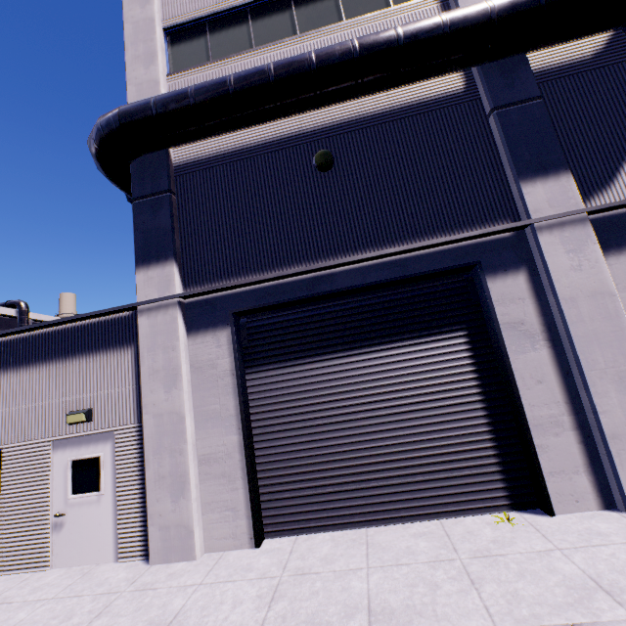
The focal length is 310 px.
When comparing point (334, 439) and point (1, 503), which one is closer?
point (334, 439)

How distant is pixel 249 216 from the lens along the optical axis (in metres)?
6.92

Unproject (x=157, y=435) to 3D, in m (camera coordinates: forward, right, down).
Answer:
(6.09, -3.02, 2.39)

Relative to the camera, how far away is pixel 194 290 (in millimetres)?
6789

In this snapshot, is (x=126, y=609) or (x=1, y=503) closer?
(x=126, y=609)

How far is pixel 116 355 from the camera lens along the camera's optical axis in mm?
6773

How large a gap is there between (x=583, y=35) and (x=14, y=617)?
551 inches

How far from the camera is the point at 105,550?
6.10m

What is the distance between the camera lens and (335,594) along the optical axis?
4105mm

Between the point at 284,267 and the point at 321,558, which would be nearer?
the point at 321,558

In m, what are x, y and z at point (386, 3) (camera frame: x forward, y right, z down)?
(7.58, 1.79, -7.50)

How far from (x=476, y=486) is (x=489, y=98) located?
7.54m

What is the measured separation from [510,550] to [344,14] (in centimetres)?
1137

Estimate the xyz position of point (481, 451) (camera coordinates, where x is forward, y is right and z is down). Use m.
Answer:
(5.66, 3.05, 2.50)

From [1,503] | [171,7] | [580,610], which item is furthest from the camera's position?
[171,7]

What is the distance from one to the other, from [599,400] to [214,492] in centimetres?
688

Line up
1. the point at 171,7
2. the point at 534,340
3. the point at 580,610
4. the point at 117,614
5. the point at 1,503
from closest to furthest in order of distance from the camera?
the point at 580,610 → the point at 117,614 → the point at 534,340 → the point at 1,503 → the point at 171,7

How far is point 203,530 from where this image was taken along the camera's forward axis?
5.84 meters

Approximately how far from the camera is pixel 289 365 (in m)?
6.47

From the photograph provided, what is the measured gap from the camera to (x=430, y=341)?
6.14 meters

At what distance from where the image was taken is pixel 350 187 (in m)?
6.69

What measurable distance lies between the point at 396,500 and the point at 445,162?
6686mm

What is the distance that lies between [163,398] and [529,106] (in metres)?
9.30
